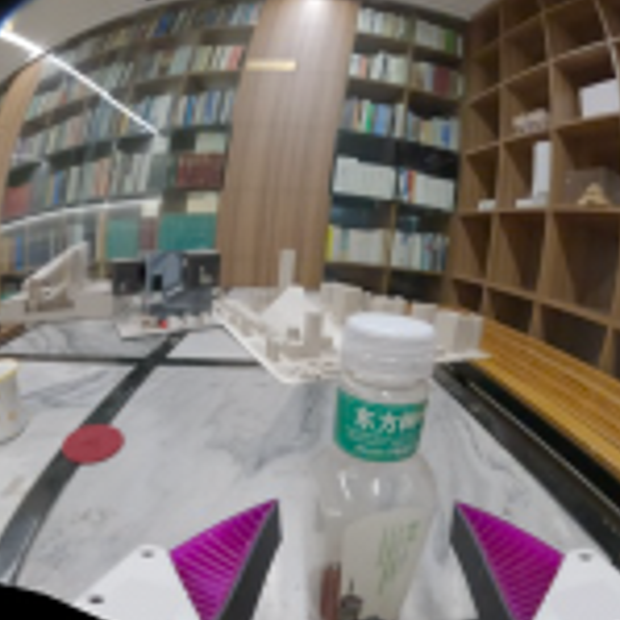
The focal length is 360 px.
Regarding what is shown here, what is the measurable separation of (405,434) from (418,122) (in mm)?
2836

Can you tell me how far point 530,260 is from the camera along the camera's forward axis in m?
2.092

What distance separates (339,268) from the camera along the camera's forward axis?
2.802 meters

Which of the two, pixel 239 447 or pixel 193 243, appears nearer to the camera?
pixel 239 447

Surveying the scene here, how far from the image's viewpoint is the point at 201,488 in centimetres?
32.4

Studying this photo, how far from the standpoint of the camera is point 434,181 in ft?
8.211

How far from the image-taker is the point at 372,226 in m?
2.732

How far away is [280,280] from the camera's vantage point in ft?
4.526

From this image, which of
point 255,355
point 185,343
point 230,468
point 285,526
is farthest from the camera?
point 185,343

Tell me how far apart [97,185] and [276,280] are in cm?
166.1

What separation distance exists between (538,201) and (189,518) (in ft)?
6.815

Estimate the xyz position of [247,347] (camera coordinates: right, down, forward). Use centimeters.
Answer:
(-13.9, 7.9, 79.4)

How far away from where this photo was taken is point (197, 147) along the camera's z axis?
101.44 inches

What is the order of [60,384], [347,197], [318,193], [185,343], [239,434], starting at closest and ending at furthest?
[239,434] < [60,384] < [185,343] < [318,193] < [347,197]

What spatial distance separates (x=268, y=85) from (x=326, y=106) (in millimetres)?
467

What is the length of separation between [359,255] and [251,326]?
1.756 m

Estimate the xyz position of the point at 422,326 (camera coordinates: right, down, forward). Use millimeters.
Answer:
(48, 6, 151)

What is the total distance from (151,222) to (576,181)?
104.43 inches

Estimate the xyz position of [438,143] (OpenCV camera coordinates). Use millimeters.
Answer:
(918, -1318, 2462)

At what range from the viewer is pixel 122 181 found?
7.654 ft

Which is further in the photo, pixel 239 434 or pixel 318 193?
pixel 318 193

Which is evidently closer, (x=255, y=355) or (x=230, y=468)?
(x=230, y=468)

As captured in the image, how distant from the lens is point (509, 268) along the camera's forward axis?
6.873 feet
